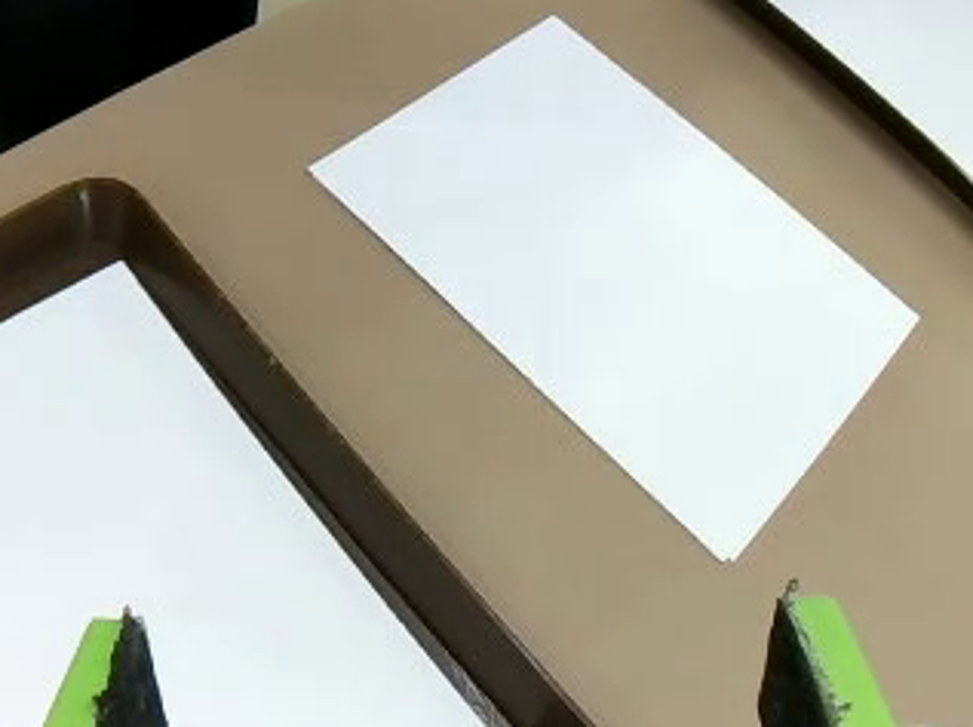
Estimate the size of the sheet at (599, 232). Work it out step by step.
True span ≈ 29.7 cm
Edge pixels: (443, 84), (824, 444)
Span in pixels = sqrt((824 - 443)^2 + (444 - 84)^2) = 524 px
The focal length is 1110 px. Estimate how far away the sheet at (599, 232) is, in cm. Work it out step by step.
Distance from the camera = focal length * true span / span in pixels = 1110 * 29.7 / 524 = 62.9 cm
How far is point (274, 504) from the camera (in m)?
0.482
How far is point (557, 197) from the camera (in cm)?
61.3
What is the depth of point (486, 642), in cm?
45.1
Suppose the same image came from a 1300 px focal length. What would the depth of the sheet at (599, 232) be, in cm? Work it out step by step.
Distance from the camera = focal length * true span / span in pixels = 1300 * 29.7 / 524 = 73.7 cm
